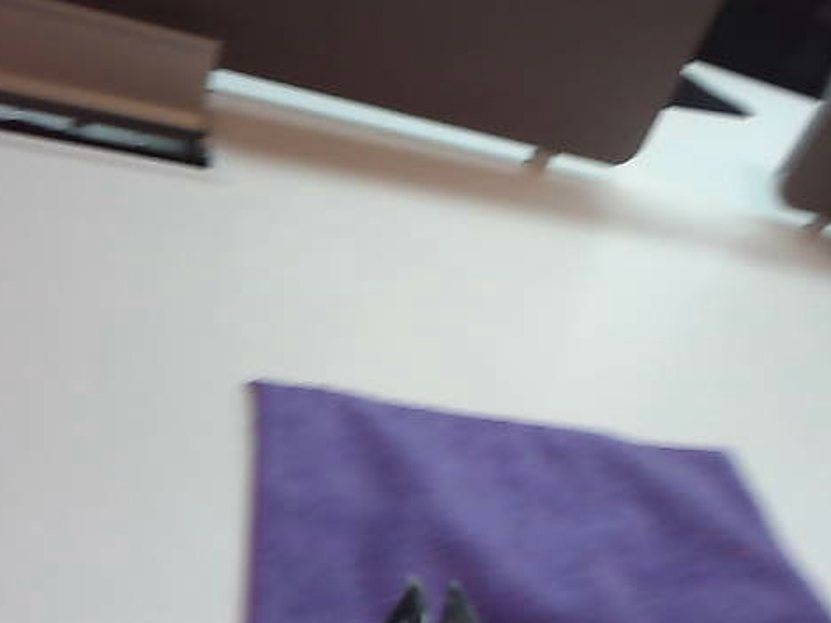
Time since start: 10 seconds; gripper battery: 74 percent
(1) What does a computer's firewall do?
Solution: Filters network traffic to block unwanted connections
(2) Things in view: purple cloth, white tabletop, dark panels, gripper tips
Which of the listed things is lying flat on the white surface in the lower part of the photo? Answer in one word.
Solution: Cloth
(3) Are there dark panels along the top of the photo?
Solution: Yes, there are.
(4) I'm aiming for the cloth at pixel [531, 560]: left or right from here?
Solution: Right
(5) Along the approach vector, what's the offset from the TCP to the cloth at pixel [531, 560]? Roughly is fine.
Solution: 8 in
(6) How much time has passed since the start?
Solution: 10 seconds have passed since the start.
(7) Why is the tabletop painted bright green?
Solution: The tabletop isn't green; it is white or off-white.
